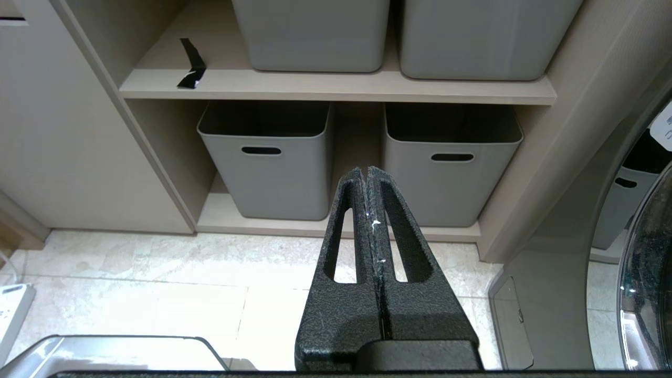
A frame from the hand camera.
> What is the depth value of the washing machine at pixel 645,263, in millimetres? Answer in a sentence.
Along the camera's viewing axis, the washing machine at pixel 645,263 is 357 millimetres out.
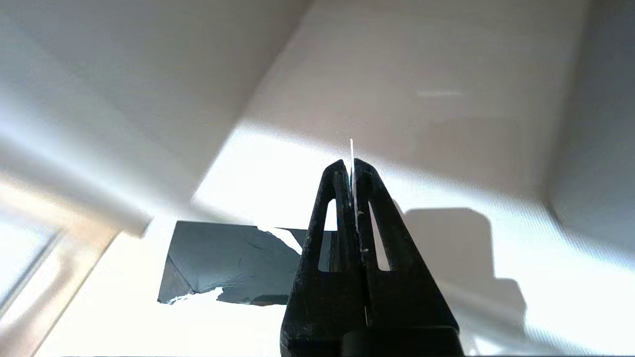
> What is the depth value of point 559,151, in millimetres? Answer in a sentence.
Along the camera's viewing axis, point 559,151 is 191 millimetres out.
